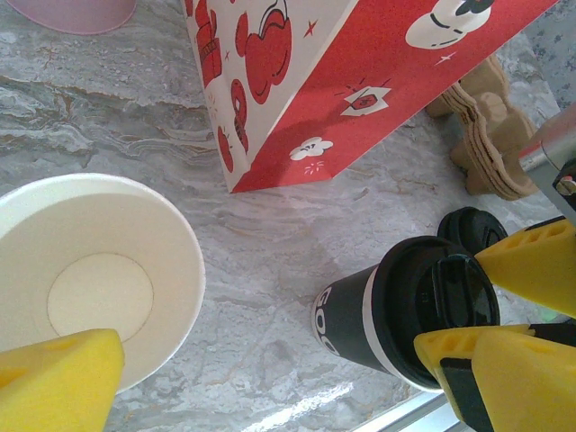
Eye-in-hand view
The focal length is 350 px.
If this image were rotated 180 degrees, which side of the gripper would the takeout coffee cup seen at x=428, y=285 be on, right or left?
Left.
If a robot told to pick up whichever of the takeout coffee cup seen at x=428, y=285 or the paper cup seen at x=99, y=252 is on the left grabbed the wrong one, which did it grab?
The takeout coffee cup.
